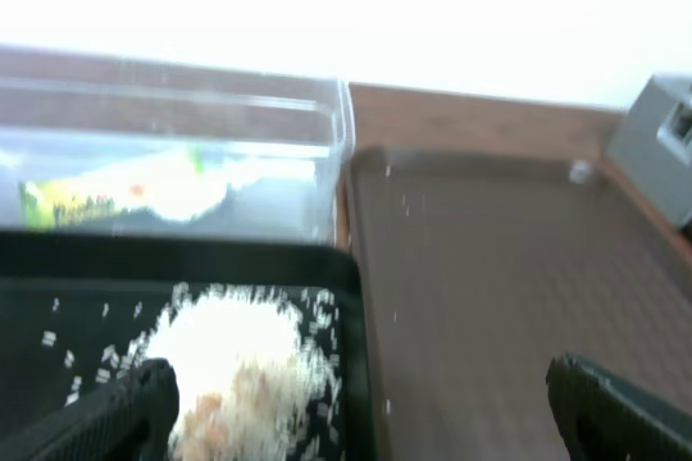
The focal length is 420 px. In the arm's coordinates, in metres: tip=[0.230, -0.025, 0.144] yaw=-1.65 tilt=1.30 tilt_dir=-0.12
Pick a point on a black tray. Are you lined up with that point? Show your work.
Black tray: at (14, 269)
Going straight down, the gripper lands: below the image
Error right in the image ≈ -0.211 m
Error up in the image ≈ 0.140 m
Image right, in the arm's axes = (cos(yaw), sin(yaw)) = (cos(-1.65), sin(-1.65)) = (-0.079, -0.997)
Image up, in the arm's axes = (-sin(yaw), cos(yaw)) = (0.997, -0.079)
Move = error right × image right + error up × image up = -0.211 × (-0.079, -0.997) + 0.140 × (0.997, -0.079) = (0.156, 0.199) m
New position = tip + move = (0.230, -0.025) + (0.156, 0.199) = (0.386, 0.174) m
Distance to move = √(0.156² + 0.199²) = 0.253 m
Lined up (within 0.02 m)? 0.253 ≥ 0.02, so no
